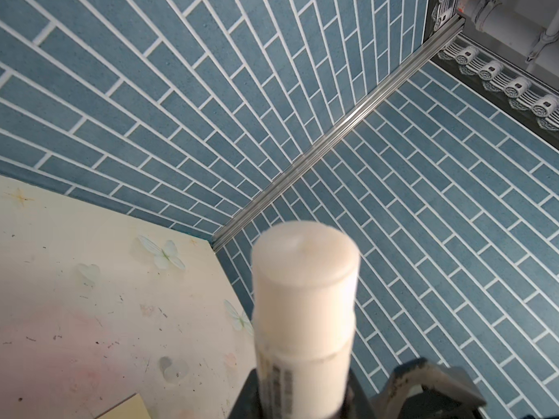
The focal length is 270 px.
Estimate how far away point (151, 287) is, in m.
0.501
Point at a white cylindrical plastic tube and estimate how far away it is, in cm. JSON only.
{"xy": [316, 307], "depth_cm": 5.3}
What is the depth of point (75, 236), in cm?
43.5
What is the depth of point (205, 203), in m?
0.734
